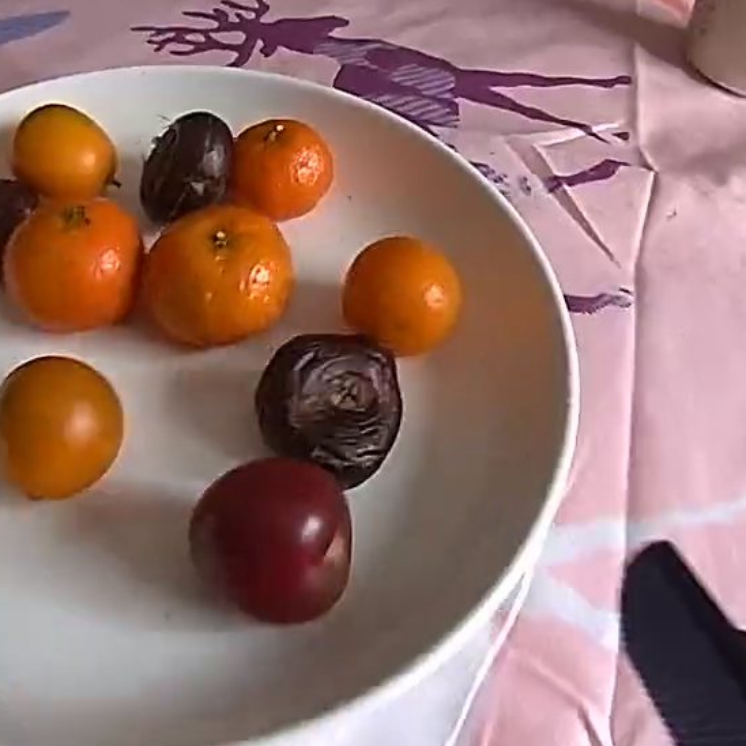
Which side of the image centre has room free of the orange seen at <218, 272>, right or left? right
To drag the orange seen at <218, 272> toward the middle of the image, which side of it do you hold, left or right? right
